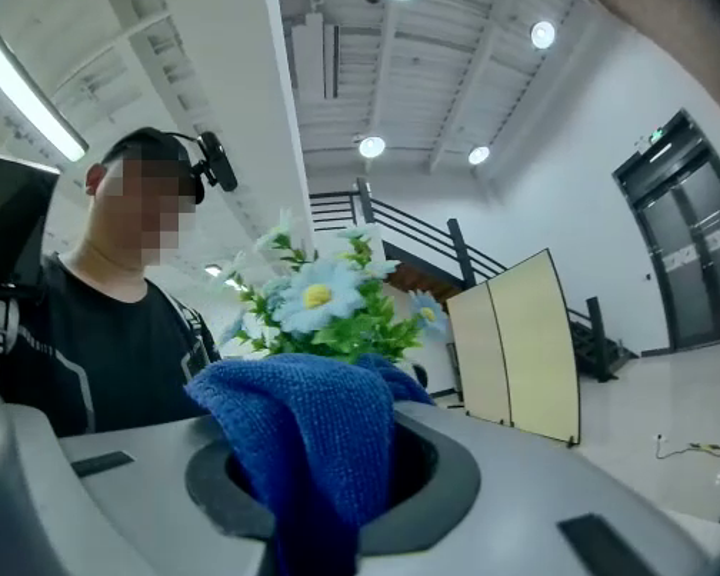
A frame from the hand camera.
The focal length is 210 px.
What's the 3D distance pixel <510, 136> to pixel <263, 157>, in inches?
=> ~247.5 inches
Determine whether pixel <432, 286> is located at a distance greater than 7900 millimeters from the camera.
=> nope
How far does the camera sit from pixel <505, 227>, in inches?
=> Roughly 211.6 inches from the viewpoint.
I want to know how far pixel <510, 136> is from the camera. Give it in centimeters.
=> Roughly 434.9 centimeters.
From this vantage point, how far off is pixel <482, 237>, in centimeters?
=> About 517.4 centimeters.
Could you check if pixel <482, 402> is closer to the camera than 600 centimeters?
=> yep
